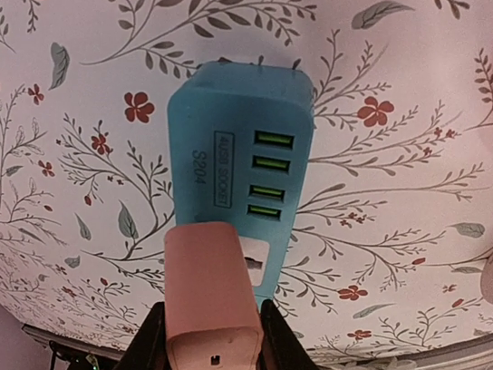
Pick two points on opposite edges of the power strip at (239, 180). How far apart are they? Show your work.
Actual span ≈ 4.7 cm
Edges: (171, 168), (300, 192)
Apparent span = sqrt((300 - 171)^2 + (192 - 168)^2) = 131 px
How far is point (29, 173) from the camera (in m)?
0.196
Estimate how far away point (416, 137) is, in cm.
11.1
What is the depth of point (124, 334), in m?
0.310
